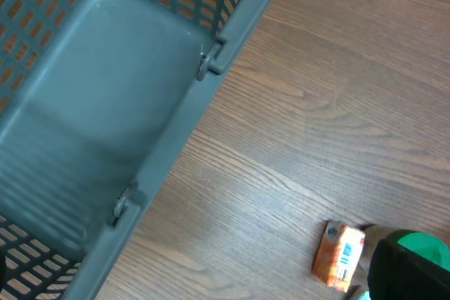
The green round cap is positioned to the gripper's right.
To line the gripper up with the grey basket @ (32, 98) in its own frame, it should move 20.8 centimeters to the left and 7.2 centimeters down.
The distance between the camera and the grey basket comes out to 46.4 centimeters.
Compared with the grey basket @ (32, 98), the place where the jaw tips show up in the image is lower.
